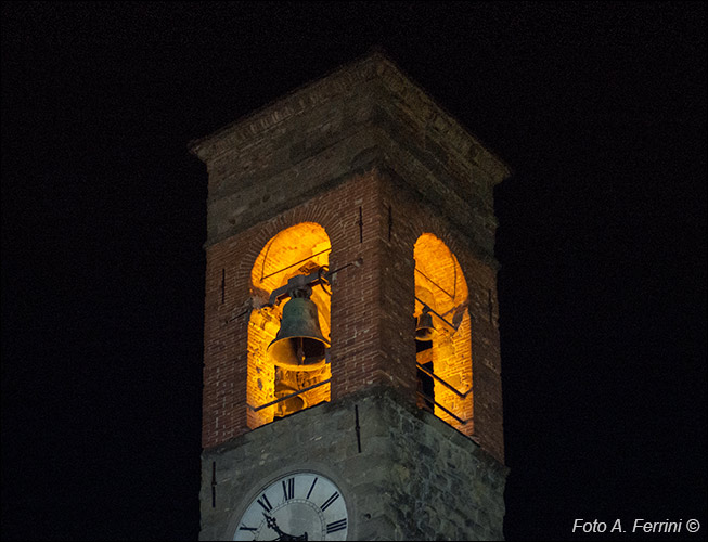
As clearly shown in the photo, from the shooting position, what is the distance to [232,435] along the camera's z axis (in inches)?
1184

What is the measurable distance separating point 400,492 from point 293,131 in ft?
21.7

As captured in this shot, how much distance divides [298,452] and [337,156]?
4748mm

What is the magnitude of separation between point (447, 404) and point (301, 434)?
2.59 metres

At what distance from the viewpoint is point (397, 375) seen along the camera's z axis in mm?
29297

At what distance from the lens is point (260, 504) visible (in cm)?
2903

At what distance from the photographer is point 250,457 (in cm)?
2959

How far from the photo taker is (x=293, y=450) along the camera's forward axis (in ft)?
95.7

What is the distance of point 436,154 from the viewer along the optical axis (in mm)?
32281

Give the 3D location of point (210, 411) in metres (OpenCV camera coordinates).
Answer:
(-2.02, 1.98, 30.59)

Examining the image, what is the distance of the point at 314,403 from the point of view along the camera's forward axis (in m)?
31.2

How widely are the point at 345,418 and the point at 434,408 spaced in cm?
263

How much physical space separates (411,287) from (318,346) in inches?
66.1

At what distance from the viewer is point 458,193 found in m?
32.4

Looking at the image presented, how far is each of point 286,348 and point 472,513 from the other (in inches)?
144

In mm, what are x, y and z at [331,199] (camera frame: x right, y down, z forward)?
(-326, -1018, 31031)

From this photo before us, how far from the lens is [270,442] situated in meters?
29.5

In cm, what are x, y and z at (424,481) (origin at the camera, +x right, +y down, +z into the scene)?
(94, 280, 2877)
